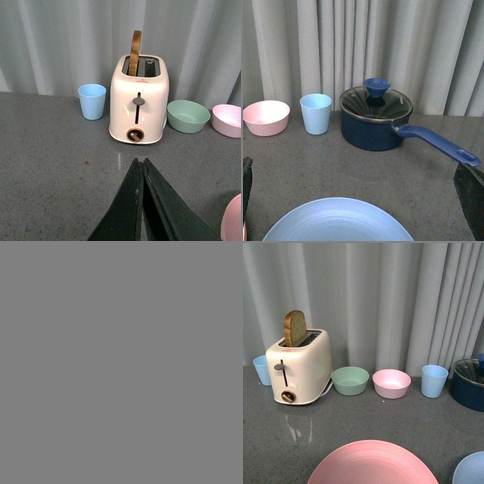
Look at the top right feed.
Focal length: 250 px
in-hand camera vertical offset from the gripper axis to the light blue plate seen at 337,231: 26.9 cm down.
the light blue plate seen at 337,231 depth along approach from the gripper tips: 15.5 cm.
